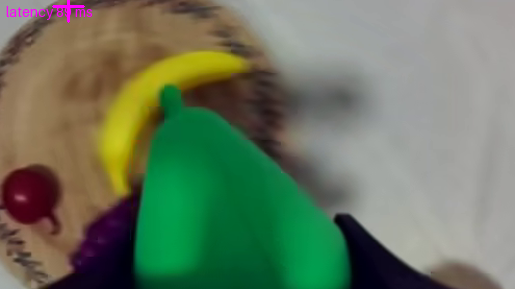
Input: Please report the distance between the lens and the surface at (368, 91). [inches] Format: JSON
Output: {"estimate_in": 13.8}
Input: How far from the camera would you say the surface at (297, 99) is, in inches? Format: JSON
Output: {"estimate_in": 13.7}
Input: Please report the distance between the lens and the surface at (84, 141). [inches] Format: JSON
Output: {"estimate_in": 13.1}
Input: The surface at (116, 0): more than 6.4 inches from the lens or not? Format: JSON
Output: {"estimate": true}
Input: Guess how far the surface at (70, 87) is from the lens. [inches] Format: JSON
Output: {"estimate_in": 13.2}
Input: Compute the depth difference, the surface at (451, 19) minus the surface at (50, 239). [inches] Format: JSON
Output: {"estimate_in": 2.0}
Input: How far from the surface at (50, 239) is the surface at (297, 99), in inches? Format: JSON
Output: {"estimate_in": 9.9}
